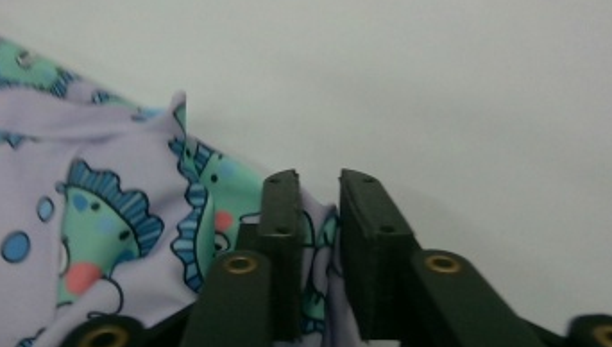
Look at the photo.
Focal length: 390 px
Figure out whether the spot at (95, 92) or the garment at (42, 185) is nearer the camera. garment at (42, 185)
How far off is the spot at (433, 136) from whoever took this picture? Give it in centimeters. 14.2
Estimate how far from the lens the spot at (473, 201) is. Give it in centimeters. 12.8
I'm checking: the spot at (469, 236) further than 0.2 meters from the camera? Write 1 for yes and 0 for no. 0
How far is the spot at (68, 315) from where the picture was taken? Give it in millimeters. 72
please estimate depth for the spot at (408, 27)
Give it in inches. 6.9
